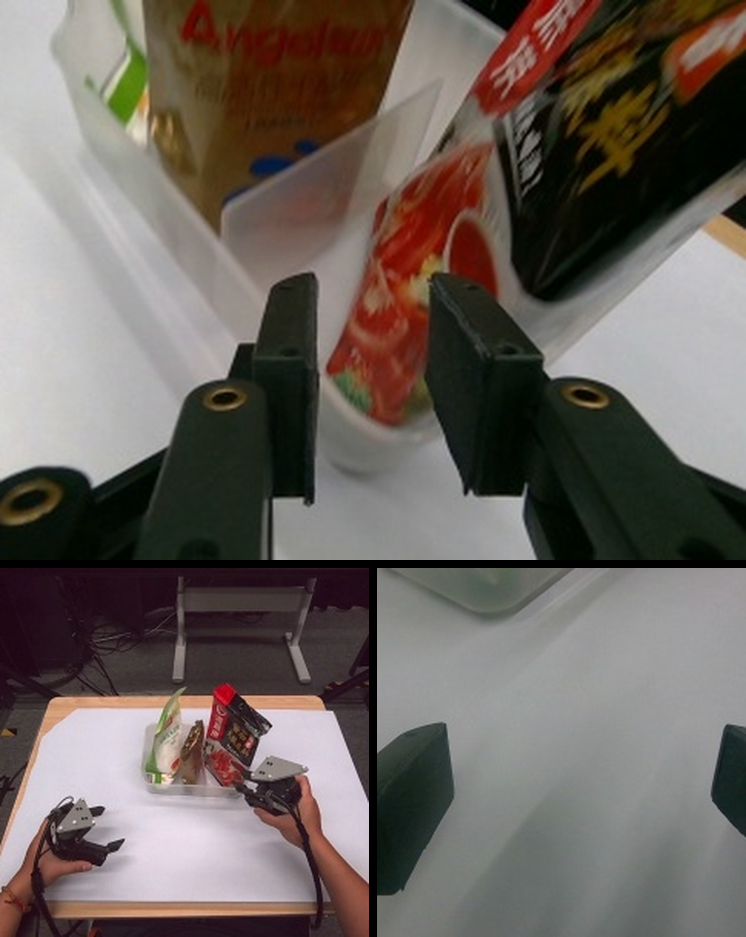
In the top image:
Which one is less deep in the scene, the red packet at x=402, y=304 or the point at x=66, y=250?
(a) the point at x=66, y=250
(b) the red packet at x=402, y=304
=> (b) the red packet at x=402, y=304
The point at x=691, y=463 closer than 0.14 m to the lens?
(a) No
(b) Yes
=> (a) No
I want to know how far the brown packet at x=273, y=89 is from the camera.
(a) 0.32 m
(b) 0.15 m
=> (b) 0.15 m
